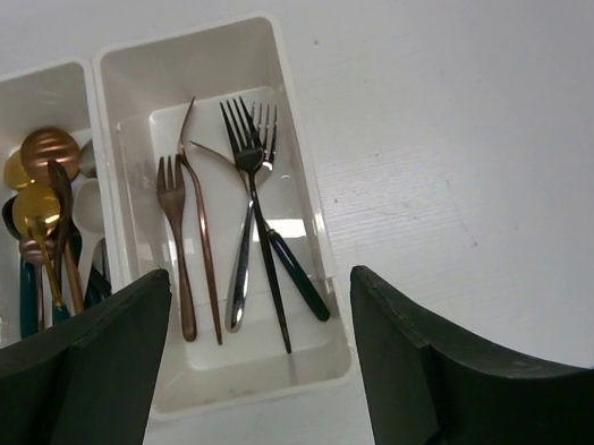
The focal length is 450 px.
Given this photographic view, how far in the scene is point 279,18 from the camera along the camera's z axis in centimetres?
42.8

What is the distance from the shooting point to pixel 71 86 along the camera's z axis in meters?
0.34

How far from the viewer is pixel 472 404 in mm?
58

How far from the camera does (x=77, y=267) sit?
14.07 inches

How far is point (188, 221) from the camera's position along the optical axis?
393mm

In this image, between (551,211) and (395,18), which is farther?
(395,18)

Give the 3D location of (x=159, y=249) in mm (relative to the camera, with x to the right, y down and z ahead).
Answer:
(-117, 23, 374)

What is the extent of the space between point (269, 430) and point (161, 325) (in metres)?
0.28

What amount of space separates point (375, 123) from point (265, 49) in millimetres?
119

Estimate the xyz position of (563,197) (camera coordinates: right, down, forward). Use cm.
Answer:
(23.0, -2.2, 39.5)

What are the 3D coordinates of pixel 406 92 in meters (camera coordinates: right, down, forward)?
(0.099, -0.119, 0.412)

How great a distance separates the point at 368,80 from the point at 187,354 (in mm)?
292

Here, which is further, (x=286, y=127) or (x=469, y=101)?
(x=469, y=101)

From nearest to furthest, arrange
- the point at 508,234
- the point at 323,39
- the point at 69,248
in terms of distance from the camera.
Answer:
1. the point at 69,248
2. the point at 508,234
3. the point at 323,39

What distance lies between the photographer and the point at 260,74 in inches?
15.48

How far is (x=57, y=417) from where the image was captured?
0.07 meters

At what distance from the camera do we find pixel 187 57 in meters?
0.35

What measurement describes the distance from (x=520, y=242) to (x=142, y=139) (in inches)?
13.29

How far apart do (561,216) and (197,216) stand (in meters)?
0.31

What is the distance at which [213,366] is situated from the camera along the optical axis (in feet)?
1.22

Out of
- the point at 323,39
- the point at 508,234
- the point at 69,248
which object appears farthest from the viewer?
the point at 323,39

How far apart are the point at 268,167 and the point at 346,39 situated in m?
0.15

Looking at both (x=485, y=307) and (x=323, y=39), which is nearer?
(x=485, y=307)
